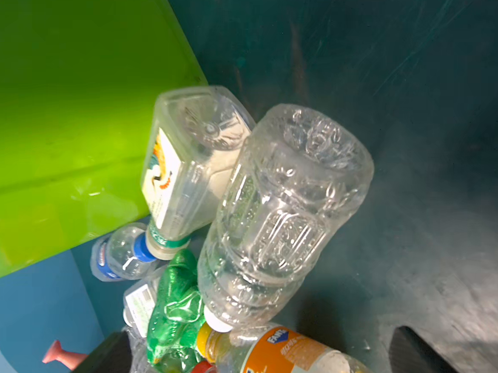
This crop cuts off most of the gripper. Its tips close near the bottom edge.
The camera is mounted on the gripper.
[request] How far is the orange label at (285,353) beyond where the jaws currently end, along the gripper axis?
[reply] Roughly 50 mm.
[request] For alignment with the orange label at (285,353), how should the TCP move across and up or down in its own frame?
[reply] 23 mm right / 79 mm down.
